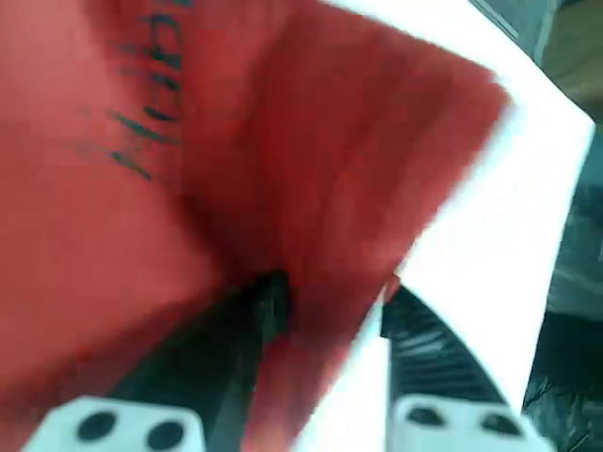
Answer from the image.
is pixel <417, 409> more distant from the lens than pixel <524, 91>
No.
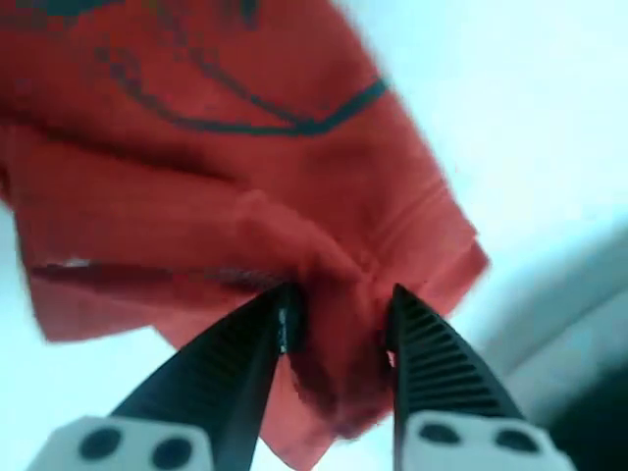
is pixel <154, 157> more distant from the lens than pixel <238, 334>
Yes.
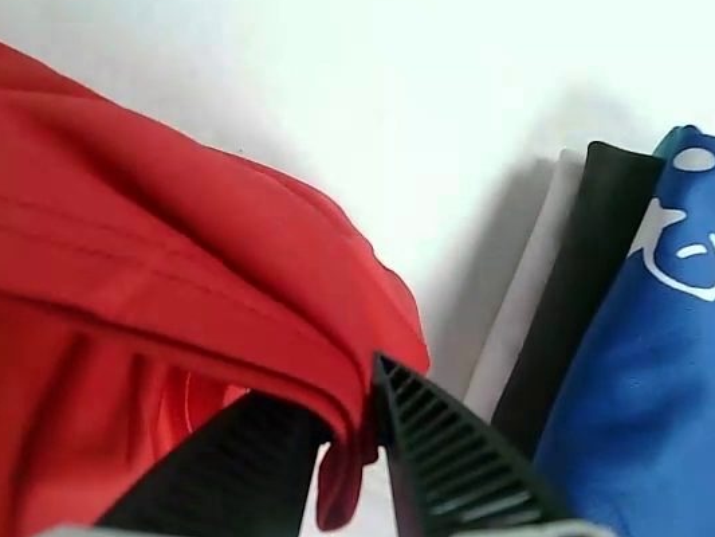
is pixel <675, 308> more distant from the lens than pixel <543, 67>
No.
